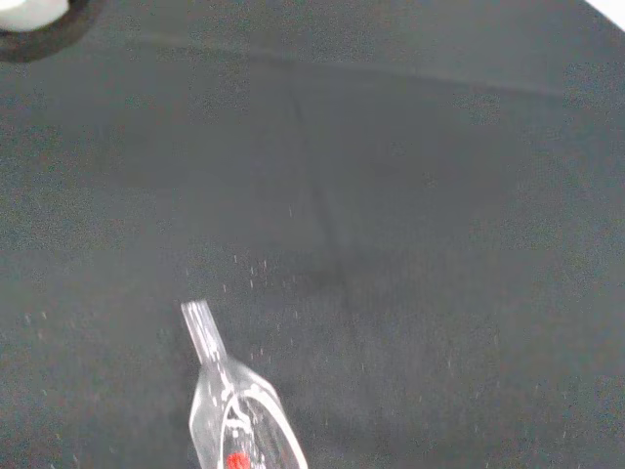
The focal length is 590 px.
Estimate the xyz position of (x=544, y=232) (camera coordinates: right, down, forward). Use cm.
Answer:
(15.5, -0.2, 40.8)

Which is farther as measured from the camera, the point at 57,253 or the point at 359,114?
the point at 359,114

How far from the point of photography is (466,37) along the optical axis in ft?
2.091

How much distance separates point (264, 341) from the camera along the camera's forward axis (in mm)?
286

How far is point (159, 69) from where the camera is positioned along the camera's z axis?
44.6 cm

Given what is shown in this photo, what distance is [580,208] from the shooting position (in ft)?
1.446

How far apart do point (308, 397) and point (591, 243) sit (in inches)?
9.71

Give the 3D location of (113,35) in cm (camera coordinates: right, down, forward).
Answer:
(-15.6, -15.5, 46.6)

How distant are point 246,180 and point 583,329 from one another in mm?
217

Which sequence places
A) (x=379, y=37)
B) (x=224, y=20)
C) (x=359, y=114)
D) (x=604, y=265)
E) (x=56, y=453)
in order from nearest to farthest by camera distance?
(x=56, y=453) < (x=604, y=265) < (x=359, y=114) < (x=224, y=20) < (x=379, y=37)

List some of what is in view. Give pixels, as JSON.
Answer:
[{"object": "clear glass scoop", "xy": [235, 411]}]

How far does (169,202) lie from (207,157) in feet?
0.172

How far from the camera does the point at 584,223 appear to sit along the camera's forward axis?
42.7 cm

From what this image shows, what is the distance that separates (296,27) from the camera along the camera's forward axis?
556 millimetres

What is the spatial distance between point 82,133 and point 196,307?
0.153 meters

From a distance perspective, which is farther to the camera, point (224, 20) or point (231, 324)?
point (224, 20)

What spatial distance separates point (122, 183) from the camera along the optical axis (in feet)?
1.135

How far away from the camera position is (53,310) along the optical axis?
0.894 feet
